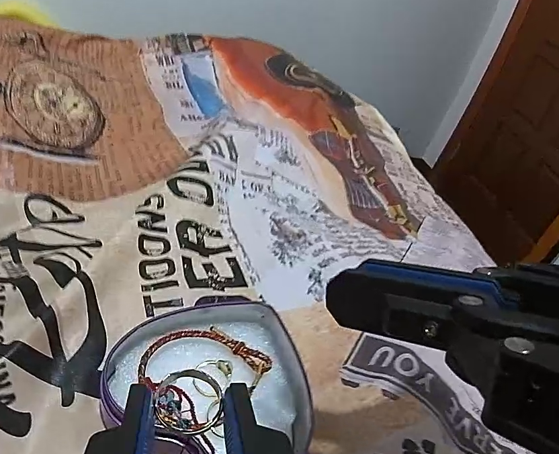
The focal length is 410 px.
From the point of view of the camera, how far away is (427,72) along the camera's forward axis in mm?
1848

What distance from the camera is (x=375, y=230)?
374 millimetres

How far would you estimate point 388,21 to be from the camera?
5.103 feet

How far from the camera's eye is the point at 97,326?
198mm

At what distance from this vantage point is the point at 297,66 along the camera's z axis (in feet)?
2.21

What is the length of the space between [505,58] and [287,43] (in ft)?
3.83

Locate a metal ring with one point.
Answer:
(189, 381)

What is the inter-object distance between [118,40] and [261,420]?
2.142 ft

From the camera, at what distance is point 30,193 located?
1.074ft

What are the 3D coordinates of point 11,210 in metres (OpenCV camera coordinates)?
(-0.233, -0.022, 0.309)

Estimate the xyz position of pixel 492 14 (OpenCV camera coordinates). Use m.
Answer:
(1.152, -1.124, 1.730)

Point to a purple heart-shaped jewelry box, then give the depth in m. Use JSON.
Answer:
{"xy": [287, 361], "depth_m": 0.200}

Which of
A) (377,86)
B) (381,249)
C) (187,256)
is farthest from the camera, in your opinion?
(377,86)

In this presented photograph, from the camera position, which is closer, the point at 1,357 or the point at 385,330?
the point at 385,330

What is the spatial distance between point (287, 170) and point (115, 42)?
0.42 meters

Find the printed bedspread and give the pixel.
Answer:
(68, 210)

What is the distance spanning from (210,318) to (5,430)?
118 millimetres

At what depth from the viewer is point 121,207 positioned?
343mm

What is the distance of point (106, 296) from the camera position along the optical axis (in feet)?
0.69

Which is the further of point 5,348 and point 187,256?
point 187,256

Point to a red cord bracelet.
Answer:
[223, 341]
